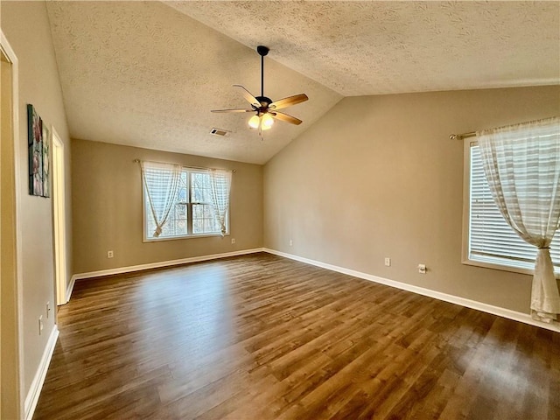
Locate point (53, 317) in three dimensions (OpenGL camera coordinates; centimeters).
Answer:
(-224, -106, -236)

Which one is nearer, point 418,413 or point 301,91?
point 418,413

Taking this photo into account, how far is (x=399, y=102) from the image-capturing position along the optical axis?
3.68 m

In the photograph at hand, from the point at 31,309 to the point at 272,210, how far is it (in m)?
4.96

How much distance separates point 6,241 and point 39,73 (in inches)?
59.8

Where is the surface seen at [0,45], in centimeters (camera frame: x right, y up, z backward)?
(-138, 81, -117)

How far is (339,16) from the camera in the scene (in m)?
1.98

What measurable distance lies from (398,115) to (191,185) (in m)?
4.34

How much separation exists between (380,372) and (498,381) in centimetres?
87

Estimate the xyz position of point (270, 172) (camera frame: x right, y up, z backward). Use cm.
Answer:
(-24, 99, -631)

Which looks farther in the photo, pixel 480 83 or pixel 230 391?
pixel 480 83

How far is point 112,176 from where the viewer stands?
447cm

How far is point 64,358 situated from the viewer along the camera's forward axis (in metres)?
2.03

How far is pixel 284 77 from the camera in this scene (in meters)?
3.55

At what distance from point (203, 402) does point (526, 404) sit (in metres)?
2.15

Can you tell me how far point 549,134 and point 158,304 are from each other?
4.91 m

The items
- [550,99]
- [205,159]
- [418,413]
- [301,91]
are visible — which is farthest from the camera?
[205,159]

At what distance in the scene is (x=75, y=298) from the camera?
328cm

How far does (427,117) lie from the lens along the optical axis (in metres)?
3.41

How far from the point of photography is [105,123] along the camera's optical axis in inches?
152

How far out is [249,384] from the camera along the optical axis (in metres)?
1.74

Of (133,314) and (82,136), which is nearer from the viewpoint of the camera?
(133,314)

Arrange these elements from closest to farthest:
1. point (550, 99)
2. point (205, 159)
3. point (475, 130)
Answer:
point (550, 99), point (475, 130), point (205, 159)
